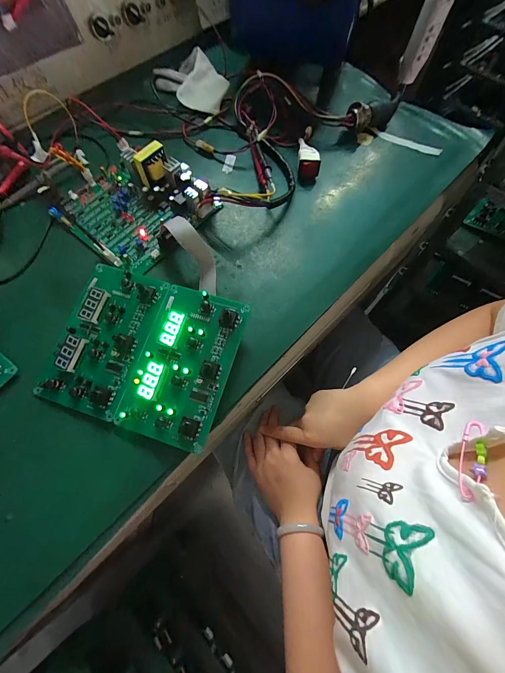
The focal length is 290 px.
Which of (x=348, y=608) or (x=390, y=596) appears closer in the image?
(x=390, y=596)

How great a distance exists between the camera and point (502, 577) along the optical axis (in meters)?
0.139

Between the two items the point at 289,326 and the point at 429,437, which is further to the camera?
the point at 289,326

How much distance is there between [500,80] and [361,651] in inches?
57.96

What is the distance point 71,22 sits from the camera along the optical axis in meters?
0.426

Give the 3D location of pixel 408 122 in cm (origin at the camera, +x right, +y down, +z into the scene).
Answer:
(26.2, -36.0, 48.3)

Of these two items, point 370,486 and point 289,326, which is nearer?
point 370,486

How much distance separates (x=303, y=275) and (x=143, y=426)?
0.903ft

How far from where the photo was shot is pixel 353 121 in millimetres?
453

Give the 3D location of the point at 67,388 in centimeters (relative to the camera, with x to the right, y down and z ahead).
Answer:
(-20.2, 5.7, 31.3)

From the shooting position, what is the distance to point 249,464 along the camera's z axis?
1.371ft

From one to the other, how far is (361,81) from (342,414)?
602 mm

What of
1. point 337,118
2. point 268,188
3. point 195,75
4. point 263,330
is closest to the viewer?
point 263,330

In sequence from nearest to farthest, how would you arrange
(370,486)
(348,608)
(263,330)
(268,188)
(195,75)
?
(348,608), (370,486), (263,330), (268,188), (195,75)

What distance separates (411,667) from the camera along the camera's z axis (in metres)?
0.144

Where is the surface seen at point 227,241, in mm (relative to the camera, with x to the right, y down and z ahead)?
(-36, -134, 406)

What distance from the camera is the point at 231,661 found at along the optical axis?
63.6 cm

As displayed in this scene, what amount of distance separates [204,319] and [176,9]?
1.907ft

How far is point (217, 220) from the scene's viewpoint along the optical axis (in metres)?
0.417

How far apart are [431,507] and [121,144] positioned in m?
0.561

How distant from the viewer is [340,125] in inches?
17.93

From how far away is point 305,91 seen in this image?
528mm

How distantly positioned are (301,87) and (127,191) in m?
0.383
